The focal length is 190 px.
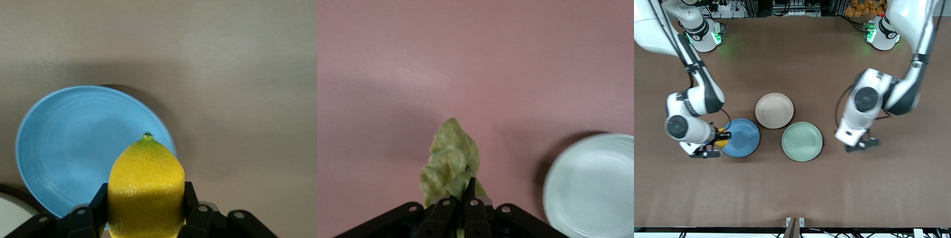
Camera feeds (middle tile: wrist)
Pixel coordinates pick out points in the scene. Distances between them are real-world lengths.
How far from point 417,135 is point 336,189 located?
198 millimetres

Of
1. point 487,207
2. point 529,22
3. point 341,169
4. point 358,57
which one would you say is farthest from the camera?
point 341,169

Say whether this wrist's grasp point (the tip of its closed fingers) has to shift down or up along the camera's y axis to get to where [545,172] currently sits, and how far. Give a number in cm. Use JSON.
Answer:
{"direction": "down", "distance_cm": 2.5}

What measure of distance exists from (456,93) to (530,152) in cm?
15.9

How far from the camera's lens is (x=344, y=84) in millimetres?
342

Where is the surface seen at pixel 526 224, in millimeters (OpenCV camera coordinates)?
(25, 52, 97)

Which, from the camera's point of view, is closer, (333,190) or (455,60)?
(455,60)

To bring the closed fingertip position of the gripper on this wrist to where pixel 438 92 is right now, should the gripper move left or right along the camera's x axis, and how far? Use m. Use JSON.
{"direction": "left", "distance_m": 0.055}

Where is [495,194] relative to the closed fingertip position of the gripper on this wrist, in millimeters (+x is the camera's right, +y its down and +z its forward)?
(44, 67, 172)

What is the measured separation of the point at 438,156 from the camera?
0.16 metres

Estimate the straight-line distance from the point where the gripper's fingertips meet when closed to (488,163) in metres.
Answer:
0.17

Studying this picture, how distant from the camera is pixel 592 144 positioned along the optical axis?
30.1cm

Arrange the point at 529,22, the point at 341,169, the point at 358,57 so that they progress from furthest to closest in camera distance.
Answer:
the point at 341,169 → the point at 358,57 → the point at 529,22

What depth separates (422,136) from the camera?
338 mm

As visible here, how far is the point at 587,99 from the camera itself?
306 millimetres

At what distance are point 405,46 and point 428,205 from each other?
0.900 ft

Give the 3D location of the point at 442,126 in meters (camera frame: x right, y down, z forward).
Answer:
(-0.030, 0.005, 0.170)

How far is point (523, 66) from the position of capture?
12.24 inches

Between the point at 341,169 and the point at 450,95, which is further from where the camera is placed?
the point at 341,169

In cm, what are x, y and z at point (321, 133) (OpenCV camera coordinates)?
(-29.0, 2.3, 35.6)

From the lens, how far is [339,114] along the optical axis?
0.35 meters

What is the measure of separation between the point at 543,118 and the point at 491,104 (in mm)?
88

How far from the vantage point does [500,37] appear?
310mm

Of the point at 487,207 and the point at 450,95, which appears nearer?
the point at 487,207

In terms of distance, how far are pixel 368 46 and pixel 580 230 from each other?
47.9 centimetres

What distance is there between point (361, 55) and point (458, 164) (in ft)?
0.98

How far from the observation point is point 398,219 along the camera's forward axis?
0.10 metres
